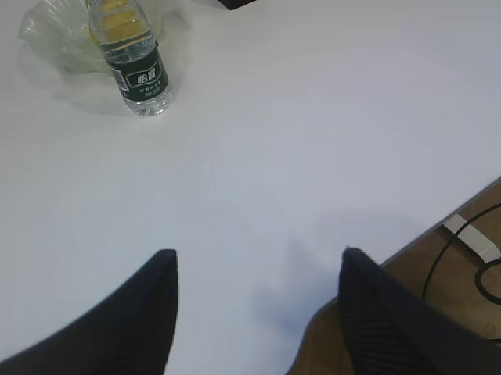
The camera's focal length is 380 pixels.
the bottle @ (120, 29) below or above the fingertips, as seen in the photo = above
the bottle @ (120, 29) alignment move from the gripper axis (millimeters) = 135 to the left, 70 up
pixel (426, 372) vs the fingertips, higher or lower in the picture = lower
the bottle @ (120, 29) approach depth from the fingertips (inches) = 12.4
